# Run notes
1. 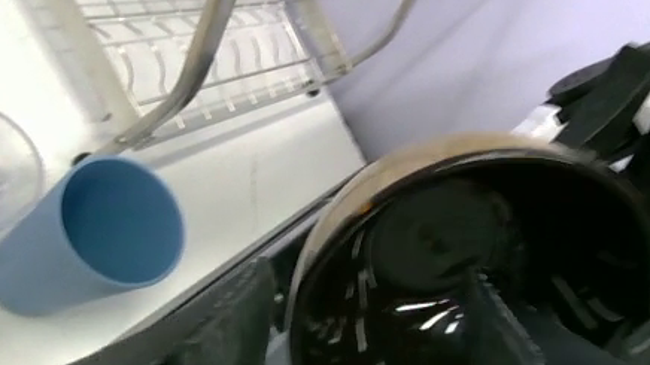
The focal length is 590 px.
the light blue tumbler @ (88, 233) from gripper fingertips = 0.359 meters
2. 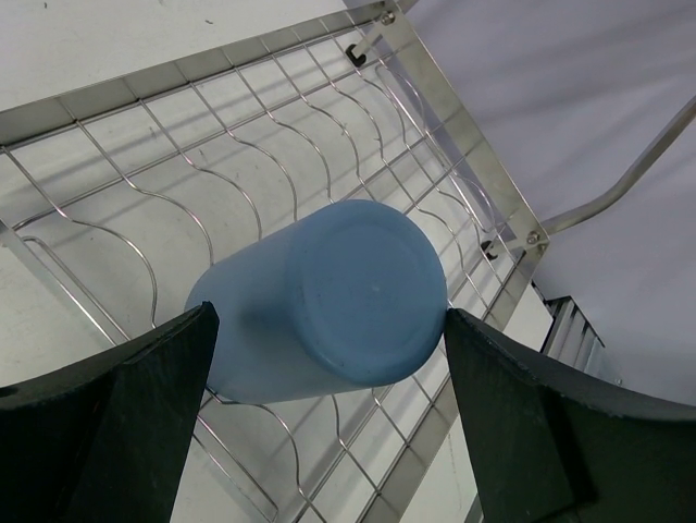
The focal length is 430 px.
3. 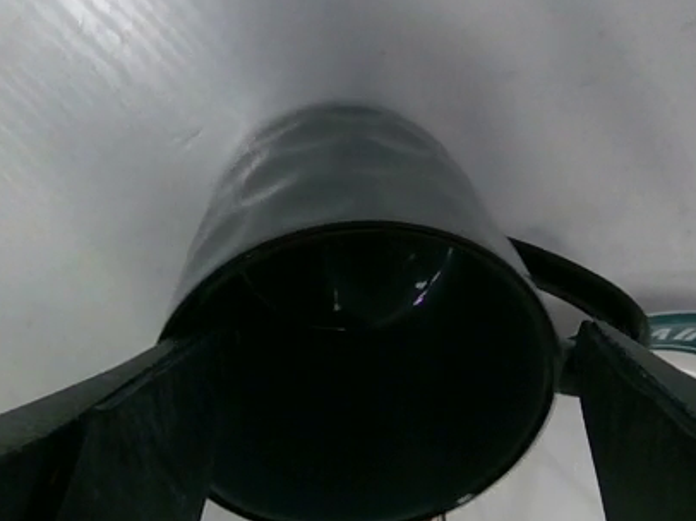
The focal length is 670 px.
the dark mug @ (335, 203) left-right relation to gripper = left
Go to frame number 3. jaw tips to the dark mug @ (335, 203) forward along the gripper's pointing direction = 0.016 meters
